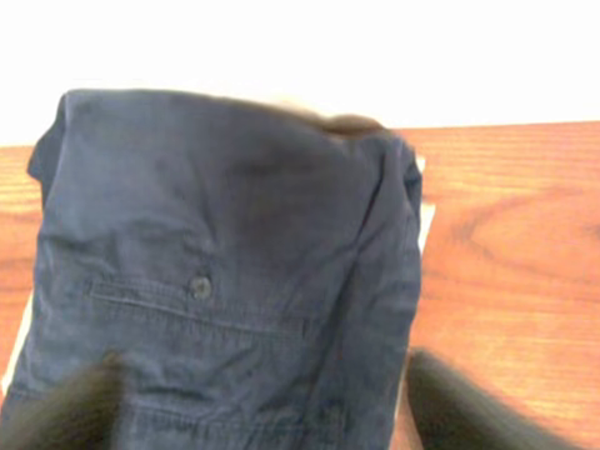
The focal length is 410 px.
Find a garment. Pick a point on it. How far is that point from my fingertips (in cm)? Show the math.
Where the fingertips would meet: pixel (261, 369), depth ≈ 9.5 cm
Garment: pixel (228, 264), depth ≈ 25.5 cm
Forward = object depth - fingertip depth = 25.5 - 9.5 = 16.0 cm
Right of the fingertips ≈ -2.2 cm
Down from the fingertips ≈ -1.0 cm
Straight-line distance = sqrt(forward^2 + right^2 + down^2) = sqrt(16.0^2 + (-2.2)^2 + (-1.0)^2) = 16.2 cm
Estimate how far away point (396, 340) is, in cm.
24.3
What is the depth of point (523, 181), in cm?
33.2
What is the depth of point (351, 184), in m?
0.259
